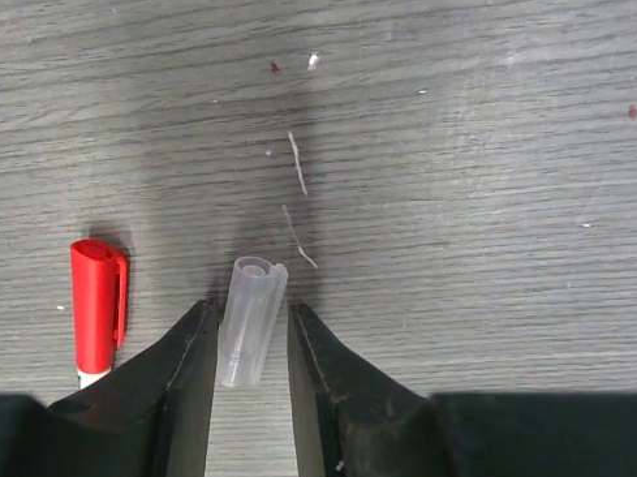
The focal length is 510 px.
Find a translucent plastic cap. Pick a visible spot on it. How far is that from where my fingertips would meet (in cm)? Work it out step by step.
Where the fingertips would meet: at (251, 313), depth ≈ 14.9 cm
Translucent plastic cap: at (258, 282), depth ≈ 14.1 cm
Ahead = object depth - fingertip depth = 14.1 - 14.9 = -0.8 cm
Right of the fingertips ≈ 0.2 cm
Down from the fingertips ≈ -1.0 cm
Distance = √(ahead² + right² + down²) = √((-0.8)² + 0.2² + (-1.0)²) = 1.3 cm
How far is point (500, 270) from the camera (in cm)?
13.7
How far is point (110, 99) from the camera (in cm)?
12.6
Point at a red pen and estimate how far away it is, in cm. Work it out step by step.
Position in the image: (99, 266)
Edges: (74, 314), (125, 314)
Apparent size = 125 - 74 = 51 px
True size ≈ 1.4 cm
Distance = focal length · true size / apparent size = 510 · 1.4 / 51 = 14.0 cm
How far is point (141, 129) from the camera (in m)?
0.129
